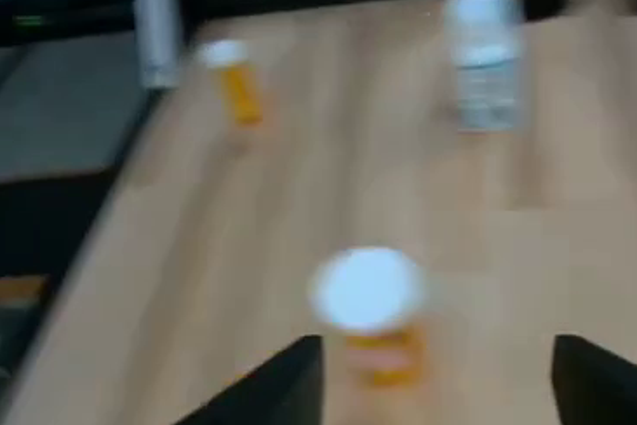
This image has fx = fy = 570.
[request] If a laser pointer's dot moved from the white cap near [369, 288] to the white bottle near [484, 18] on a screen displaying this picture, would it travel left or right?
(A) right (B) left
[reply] A
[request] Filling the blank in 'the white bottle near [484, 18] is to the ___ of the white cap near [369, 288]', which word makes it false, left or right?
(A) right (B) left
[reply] B
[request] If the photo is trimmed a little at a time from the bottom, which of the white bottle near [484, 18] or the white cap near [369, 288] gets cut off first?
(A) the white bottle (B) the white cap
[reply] B
